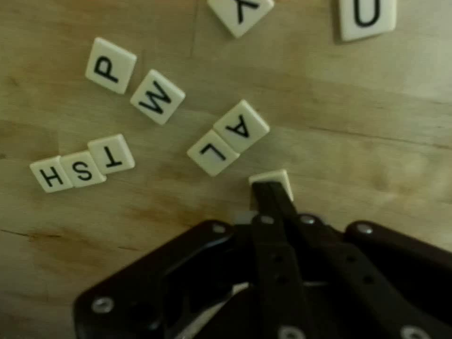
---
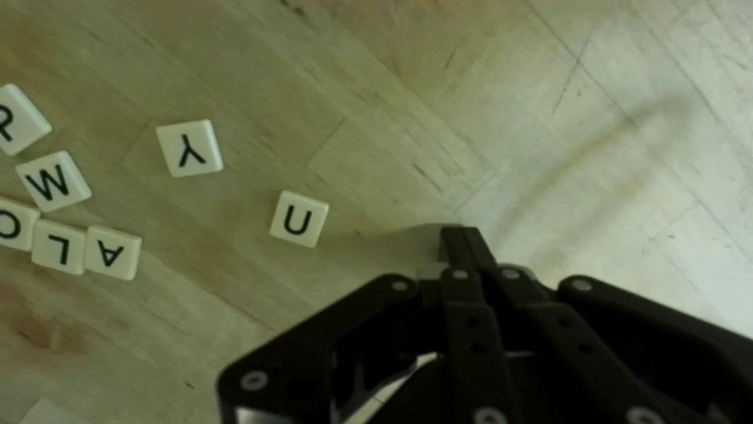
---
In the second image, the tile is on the left.
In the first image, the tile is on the left.
